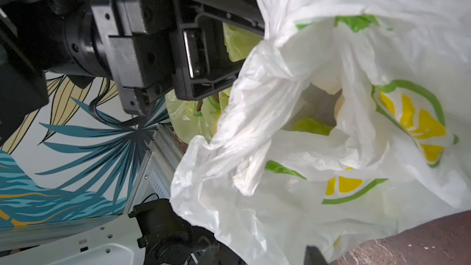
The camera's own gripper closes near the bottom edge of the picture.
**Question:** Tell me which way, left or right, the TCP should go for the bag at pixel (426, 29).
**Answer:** Right

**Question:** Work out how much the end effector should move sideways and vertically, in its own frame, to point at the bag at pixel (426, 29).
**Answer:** Right 5.5 centimetres / up 7.5 centimetres

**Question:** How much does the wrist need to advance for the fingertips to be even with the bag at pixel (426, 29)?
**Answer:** Roughly 2.5 centimetres

